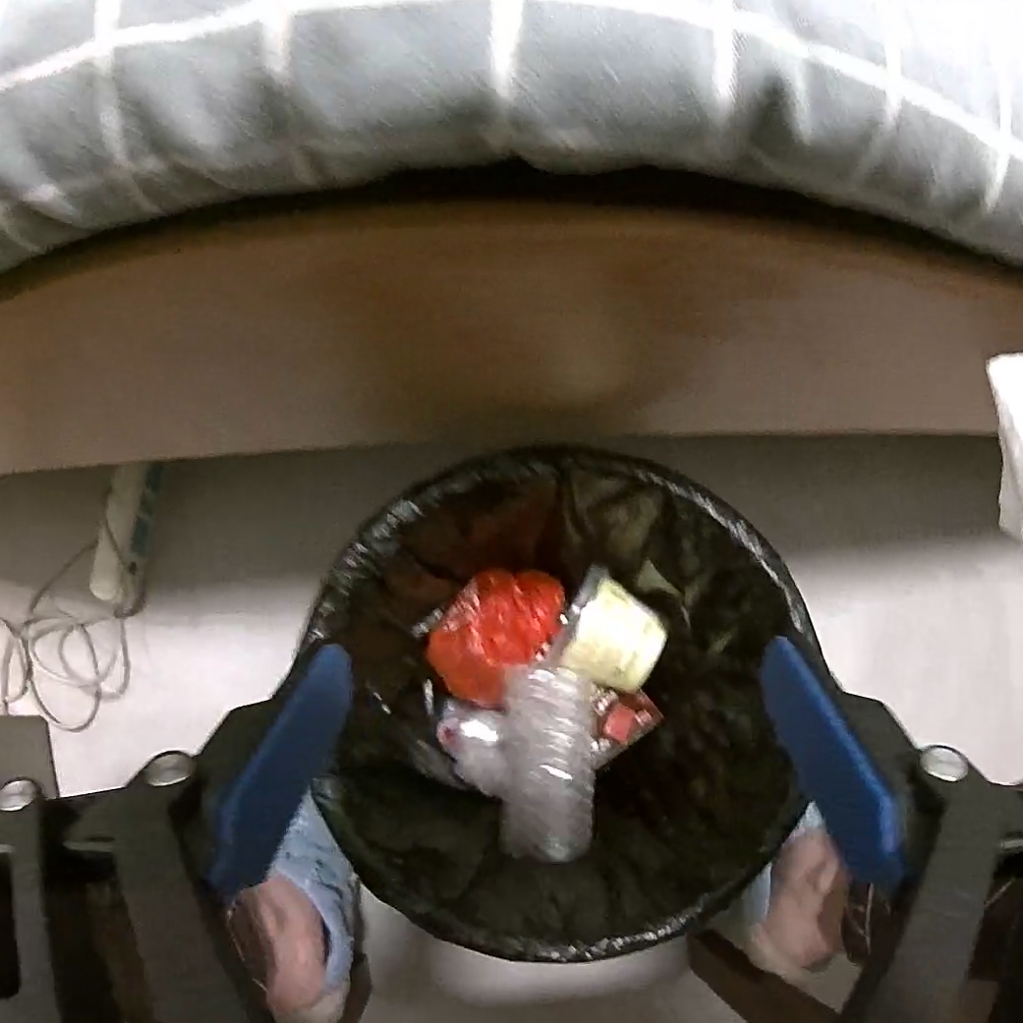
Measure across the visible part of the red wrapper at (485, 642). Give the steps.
Actual span ≈ 11.2 cm
Opposite edges: (447, 692), (541, 572)
Span in pixels = √((541 - 447)² + (692 - 572)²) = 152 px
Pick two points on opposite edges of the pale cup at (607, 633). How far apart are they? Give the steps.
Actual span ≈ 7.3 cm
Opposite edges: (569, 612), (657, 661)
Span in pixels = √((657 - 569)² + (661 - 612)²) = 101 px
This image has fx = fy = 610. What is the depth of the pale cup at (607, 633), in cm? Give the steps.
Depth = focal length × actual span / span in pixels = 610 × 7.3 / 101 = 44.1 cm
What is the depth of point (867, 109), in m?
0.114
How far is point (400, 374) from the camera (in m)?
0.248
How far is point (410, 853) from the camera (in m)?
0.278
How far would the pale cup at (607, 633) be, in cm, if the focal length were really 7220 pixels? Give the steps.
Depth = focal length × actual span / span in pixels = 7220 × 7.3 / 101 = 521.8 cm
